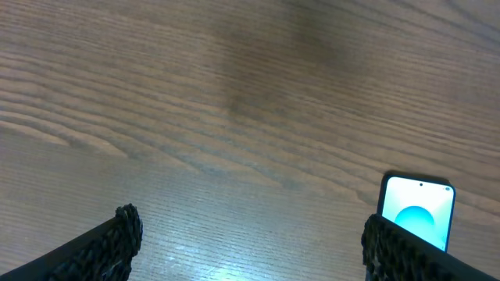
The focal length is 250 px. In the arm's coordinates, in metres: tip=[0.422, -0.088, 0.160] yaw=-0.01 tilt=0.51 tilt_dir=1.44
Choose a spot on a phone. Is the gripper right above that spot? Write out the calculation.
Phone: pixel (417, 195)
Where the gripper would land: (239, 182)
Offset right in the image ≈ 0.186 m
Offset up in the image ≈ -0.013 m
Image right, in the arm's axes = (cos(yaw), sin(yaw)) = (cos(-0.01), sin(-0.01)) = (1.000, -0.010)
Image up, in the arm's axes = (-sin(yaw), cos(yaw)) = (0.010, 1.000)
Move = offset right × image right + offset up × image up = 0.186 × (1.000, -0.010) + (-0.013) × (0.010, 1.000) = (0.186, -0.015) m
Target = tip + move = (0.422, -0.088) + (0.186, -0.015) = (0.608, -0.103) m
Length of the move = √(0.186² + (-0.015)²) = 0.187 m
Lined up (within 0.02 m)? 0.187 ≥ 0.02, so no
